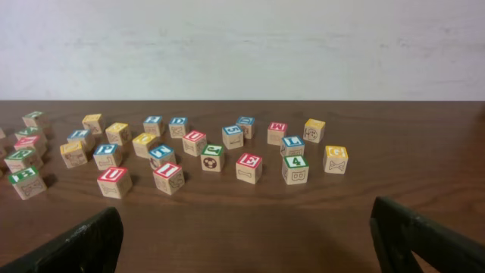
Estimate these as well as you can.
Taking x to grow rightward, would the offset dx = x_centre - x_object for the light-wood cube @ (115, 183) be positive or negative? Positive
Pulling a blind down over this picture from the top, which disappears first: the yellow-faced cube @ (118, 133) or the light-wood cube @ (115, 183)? The yellow-faced cube
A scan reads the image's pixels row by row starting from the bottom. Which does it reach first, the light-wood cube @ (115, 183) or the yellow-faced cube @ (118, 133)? The light-wood cube
